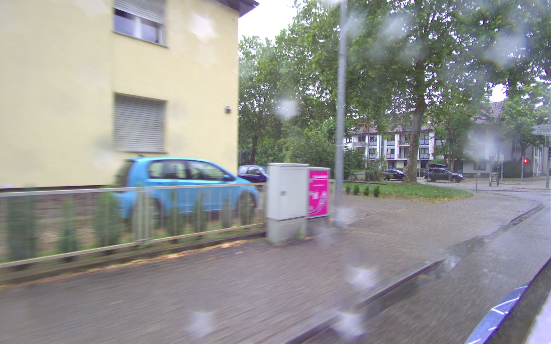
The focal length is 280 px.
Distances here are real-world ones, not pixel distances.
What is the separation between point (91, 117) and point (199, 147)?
9.84 ft

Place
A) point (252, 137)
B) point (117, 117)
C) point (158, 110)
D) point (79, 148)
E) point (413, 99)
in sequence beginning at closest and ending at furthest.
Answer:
1. point (79, 148)
2. point (117, 117)
3. point (158, 110)
4. point (413, 99)
5. point (252, 137)

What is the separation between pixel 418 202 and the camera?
35.5ft

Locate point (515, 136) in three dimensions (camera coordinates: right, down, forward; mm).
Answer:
(39152, -4925, 45761)

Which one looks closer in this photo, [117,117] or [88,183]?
[88,183]

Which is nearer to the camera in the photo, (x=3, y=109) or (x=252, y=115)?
(x=3, y=109)

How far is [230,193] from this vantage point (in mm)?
6929

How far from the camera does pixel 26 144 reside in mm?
6309

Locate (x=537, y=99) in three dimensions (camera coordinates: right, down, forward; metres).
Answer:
(43.33, -10.92, 46.52)

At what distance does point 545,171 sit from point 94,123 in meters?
79.5

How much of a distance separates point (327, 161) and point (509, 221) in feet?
40.8

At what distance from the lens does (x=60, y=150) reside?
6.74 metres

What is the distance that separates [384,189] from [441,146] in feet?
142

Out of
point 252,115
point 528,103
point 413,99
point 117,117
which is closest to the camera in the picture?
point 117,117

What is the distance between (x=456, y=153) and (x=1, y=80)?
175 ft

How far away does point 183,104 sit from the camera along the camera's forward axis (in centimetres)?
876

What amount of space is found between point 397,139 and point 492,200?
50402mm

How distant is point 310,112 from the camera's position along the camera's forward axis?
2947 cm

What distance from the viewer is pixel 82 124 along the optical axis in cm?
700

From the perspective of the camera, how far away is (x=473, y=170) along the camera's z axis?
50002 millimetres

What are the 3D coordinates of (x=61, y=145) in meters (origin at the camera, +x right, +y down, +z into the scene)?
(-4.99, -0.53, 6.74)

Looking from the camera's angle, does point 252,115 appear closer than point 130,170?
No

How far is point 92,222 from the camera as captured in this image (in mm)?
6927
